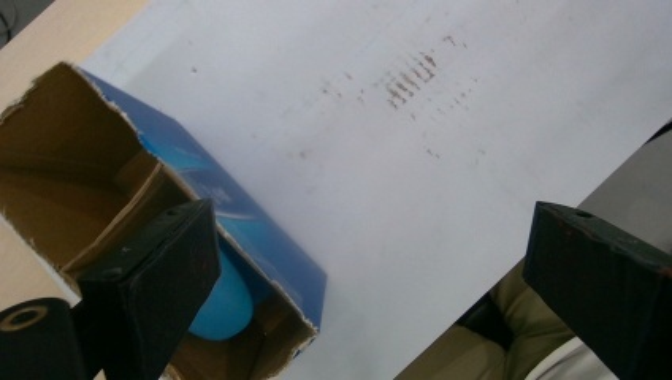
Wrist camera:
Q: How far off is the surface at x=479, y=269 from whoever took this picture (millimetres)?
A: 388
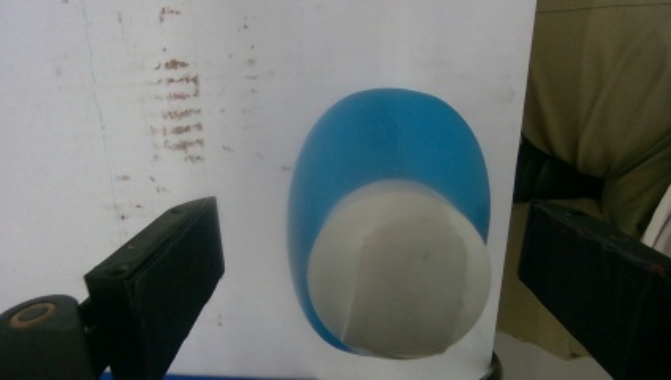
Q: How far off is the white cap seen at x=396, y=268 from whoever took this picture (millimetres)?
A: 53
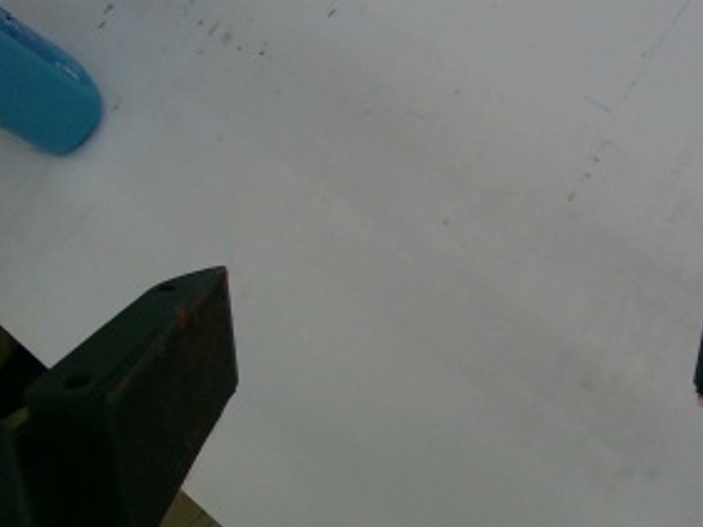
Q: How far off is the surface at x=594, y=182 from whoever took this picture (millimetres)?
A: 248
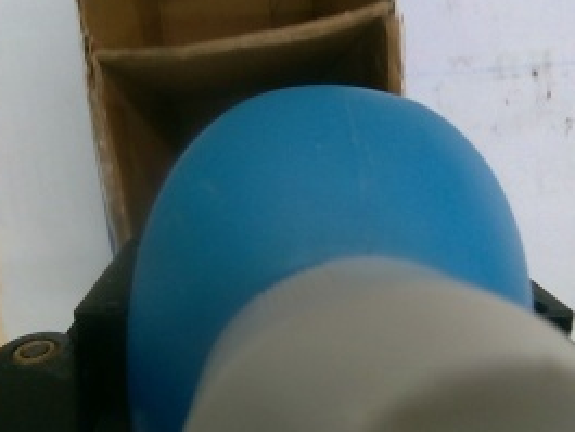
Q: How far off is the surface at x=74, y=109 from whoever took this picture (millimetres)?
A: 319
